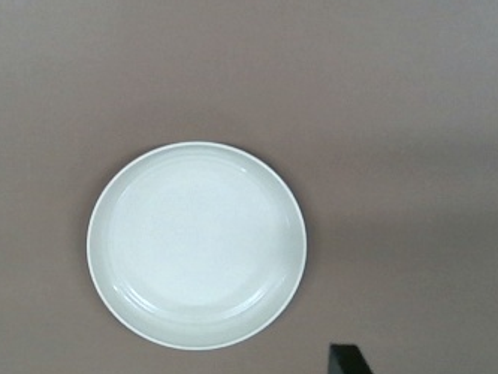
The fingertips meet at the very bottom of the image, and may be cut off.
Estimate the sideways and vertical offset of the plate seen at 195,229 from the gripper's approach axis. Right: 0.9 centimeters / down: 6.1 centimeters
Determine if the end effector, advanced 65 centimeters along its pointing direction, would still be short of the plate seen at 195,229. No
